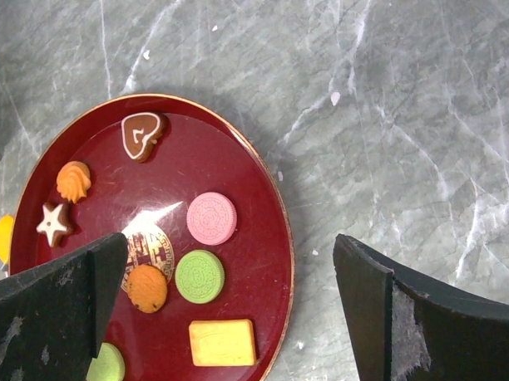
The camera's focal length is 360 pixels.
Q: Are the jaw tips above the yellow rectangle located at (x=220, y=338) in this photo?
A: yes
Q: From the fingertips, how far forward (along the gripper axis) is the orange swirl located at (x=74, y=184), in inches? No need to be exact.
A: around 6 inches
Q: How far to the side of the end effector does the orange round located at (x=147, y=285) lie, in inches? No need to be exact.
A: 3 inches left
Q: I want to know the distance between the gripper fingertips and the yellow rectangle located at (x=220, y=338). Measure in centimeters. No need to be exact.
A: around 17 centimeters
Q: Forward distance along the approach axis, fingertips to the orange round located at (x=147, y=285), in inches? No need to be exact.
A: around 3 inches
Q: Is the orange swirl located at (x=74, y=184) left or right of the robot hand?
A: left
